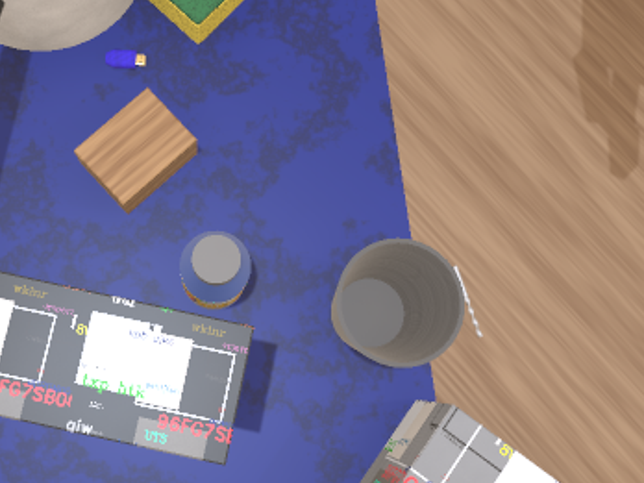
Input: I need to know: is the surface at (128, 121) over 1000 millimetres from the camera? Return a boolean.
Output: False
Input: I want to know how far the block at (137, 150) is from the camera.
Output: 533 millimetres from the camera.
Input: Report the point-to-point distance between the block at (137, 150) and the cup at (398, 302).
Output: Roughly 220 millimetres in a straight line.
